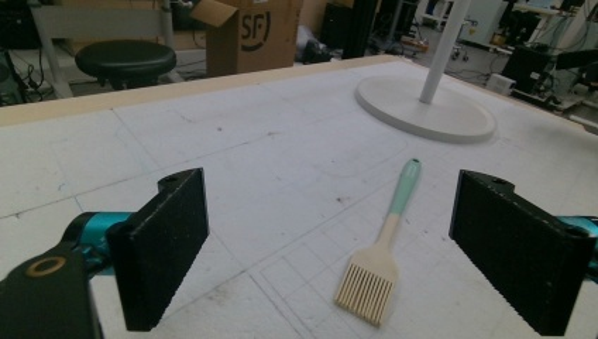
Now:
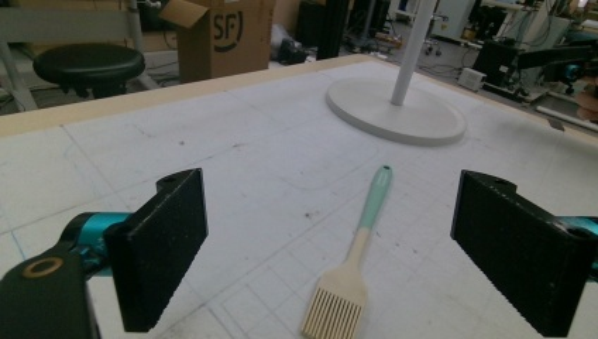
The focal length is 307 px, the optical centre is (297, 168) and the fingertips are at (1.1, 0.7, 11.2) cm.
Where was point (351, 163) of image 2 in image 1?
[381, 154]
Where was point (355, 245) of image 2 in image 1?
[386, 229]
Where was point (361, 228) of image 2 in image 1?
[391, 214]
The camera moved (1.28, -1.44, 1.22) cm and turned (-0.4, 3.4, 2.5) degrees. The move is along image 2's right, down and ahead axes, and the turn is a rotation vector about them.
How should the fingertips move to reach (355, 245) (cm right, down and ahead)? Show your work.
In image 1: (386, 229)
Lens distortion: small
With the camera's turn undone = (386, 229) rotated by (0.4, -3.4, -2.5) degrees = (369, 222)
Shift in y = 222 - 245 = -23 px
Pixels from centre = 222 - 168 = 54 px
Depth = (focal length * move down - pixels from centre * move ahead) / shift = (307 * (-1.44) - 54 * 1.22) / (-23) = (-442.08 - 65.88) / (-23) = -507.96 / (-23) = 22.1 cm
Right of the camera = (x - centre x) * depth / focal length = (355 - 297) * 22.1 / 307 = 4.2 cm
Down from the camera = (y - centre y) * depth / focal length = (245 - 168) * 22.1 / 307 = 5.5 cm
From the fingertips = (right, down, depth) - fingertips = (4.2, 5.5, 22.1) - (1.1, 0.7, 11.2) = (3.1, 4.8, 10.9) cm
Between the fingers? no
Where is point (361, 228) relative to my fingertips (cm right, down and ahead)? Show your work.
In image 1: (391, 214)
Lens distortion: small
With the camera's turn undone = (391, 214) rotated by (0.4, -3.4, -2.5) degrees = (373, 207)
Shift in y = 207 - 228 = -21 px
Pixels from centre = 207 - 168 = 39 px
Depth = (focal length * move down - pixels from centre * move ahead) / shift = (307 * (-1.44) - 39 * 1.22) / (-21) = (-442.08 - 47.58) / (-21) = -489.66 / (-21) = 23.3 cm
Right of the camera = (x - centre x) * depth / focal length = (361 - 297) * 23.3 / 307 = 4.9 cm
Down from the camera = (y - centre y) * depth / focal length = (228 - 168) * 23.3 / 307 = 4.6 cm
From the fingertips = (right, down, depth) - fingertips = (4.9, 4.6, 23.3) - (1.1, 0.7, 11.2) = (3.8, 3.9, 12.1) cm
Between the fingers? no
